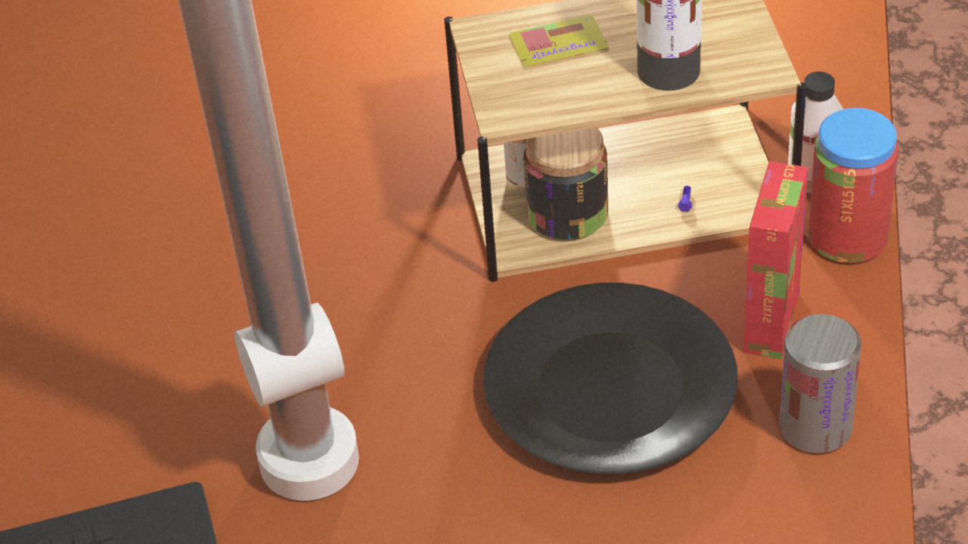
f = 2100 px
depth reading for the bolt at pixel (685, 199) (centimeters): 211
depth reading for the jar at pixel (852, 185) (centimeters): 198
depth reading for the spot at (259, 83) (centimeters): 161
